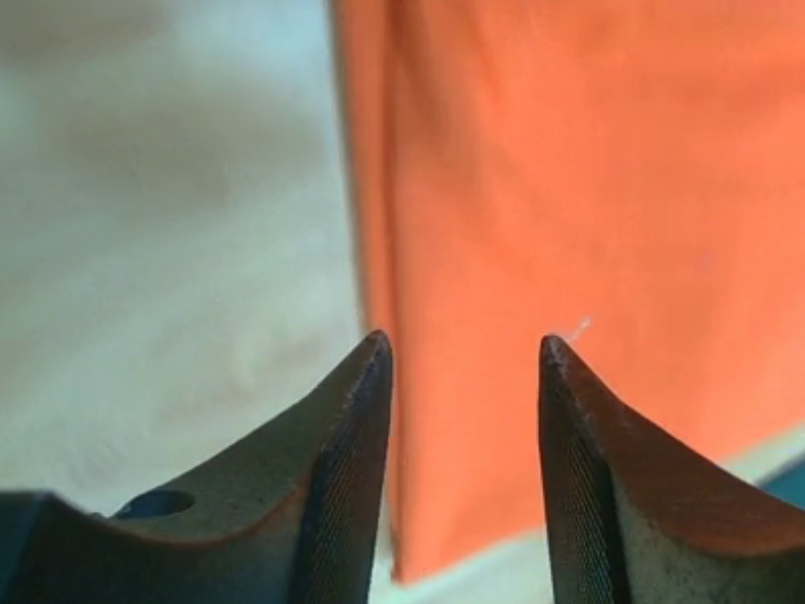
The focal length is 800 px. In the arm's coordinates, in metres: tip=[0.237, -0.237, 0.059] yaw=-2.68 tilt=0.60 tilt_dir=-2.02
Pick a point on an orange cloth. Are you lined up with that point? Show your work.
Orange cloth: pixel (673, 7)
Where the gripper would land if it went straight down: (360, 240)
Offset right in the picture ~ 0.088 m
Offset up in the picture ~ 0.047 m
Picture right, in the arm's axes = (cos(yaw), sin(yaw)) = (cos(-2.68), sin(-2.68)) = (-0.895, -0.445)
Picture up, in the arm's axes = (-sin(yaw), cos(yaw)) = (0.445, -0.895)
Move = offset right * picture right + offset up * picture up = 0.088 * (-0.895, -0.445) + 0.047 * (0.445, -0.895) = (-0.058, -0.081) m
Target = tip + move = (0.237, -0.237) + (-0.058, -0.081) = (0.179, -0.318) m
Distance to move = sqrt((-0.058)**2 + (-0.081)**2) = 0.100 m
Lined up (within 0.02 m)? 0.100 >= 0.02, so no
